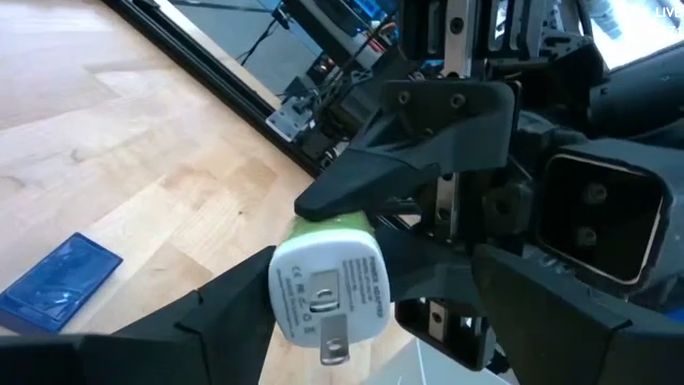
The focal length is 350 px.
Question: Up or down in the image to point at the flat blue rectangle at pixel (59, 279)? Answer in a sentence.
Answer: In image space, the end effector points at the flat blue rectangle at pixel (59, 279) after moving down.

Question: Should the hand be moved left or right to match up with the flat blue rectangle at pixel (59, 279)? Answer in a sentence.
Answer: The flat blue rectangle at pixel (59, 279) is positioned to the gripper's left.

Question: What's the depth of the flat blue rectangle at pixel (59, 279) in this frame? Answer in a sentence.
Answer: The camera is separated from the flat blue rectangle at pixel (59, 279) by 20.3 cm.

